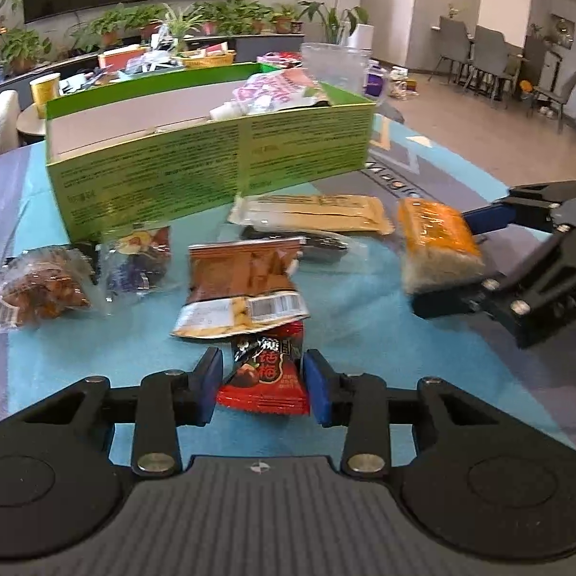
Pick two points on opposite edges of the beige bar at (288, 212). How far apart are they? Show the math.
Actual size ≈ 11.7 cm
Edge pixels: (231, 210), (387, 216)
Size in pixels = √((387 - 231)² + (216 - 210)²) = 156 px
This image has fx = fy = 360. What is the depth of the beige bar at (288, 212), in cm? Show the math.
Distance from the camera = focal length × actual size / size in pixels = 360 × 11.7 / 156 = 27.0 cm
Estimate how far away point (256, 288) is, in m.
0.186
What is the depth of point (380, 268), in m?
0.224
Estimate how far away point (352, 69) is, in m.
0.366
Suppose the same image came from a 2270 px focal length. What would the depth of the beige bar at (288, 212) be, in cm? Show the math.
Distance from the camera = focal length × actual size / size in pixels = 2270 × 11.7 / 156 = 170.2 cm
